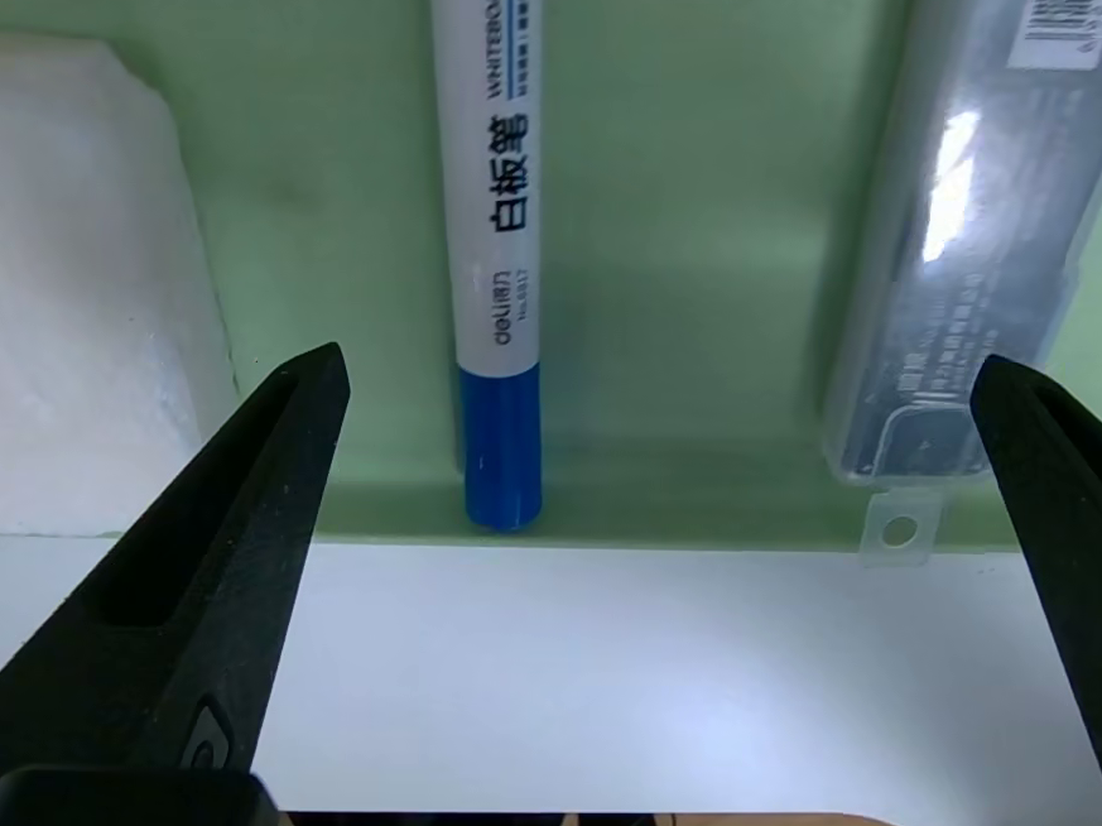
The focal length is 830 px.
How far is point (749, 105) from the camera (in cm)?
13.7
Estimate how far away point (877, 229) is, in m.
0.143
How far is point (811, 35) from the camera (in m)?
0.132
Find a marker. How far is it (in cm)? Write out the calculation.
Location: (505, 246)
Edge pixels: (447, 245), (538, 245)
Span in pixels = 538 − 447 = 91 px
Real span ≈ 1.5 cm
Depth = focal length × real span / span in pixels = 830 × 1.5 / 91 = 13.7 cm
